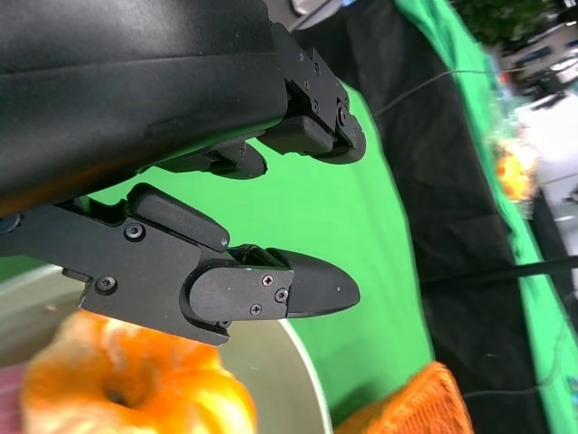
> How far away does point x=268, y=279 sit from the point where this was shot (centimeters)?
The depth is 12.3 centimeters.
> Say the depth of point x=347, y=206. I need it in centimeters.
The camera is 45.2 centimeters from point x=347, y=206.
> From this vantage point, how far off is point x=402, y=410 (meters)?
About 0.286 meters from the camera.
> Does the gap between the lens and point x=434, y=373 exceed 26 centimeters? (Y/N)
Y.
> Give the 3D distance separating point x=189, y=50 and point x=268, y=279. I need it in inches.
Somewhere around 3.0 inches.
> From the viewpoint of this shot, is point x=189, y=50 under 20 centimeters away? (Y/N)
Y.
